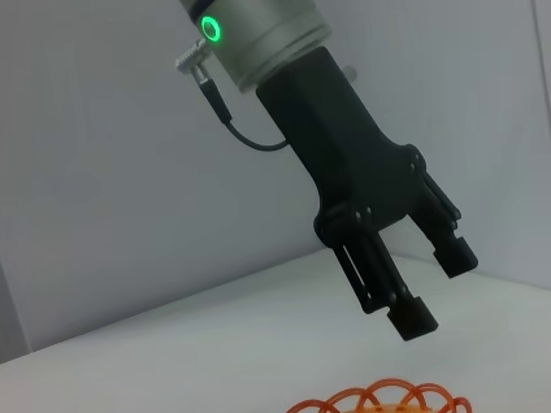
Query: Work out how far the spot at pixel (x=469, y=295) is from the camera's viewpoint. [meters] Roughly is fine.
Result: 0.72 meters
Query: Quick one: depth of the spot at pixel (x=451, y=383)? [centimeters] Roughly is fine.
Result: 56 centimeters
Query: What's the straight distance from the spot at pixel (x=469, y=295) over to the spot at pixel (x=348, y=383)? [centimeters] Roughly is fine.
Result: 18 centimeters
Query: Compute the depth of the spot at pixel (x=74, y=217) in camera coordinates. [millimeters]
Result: 874 millimeters
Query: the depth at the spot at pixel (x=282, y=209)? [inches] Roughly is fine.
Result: 39 inches
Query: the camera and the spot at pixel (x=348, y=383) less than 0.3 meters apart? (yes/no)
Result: No
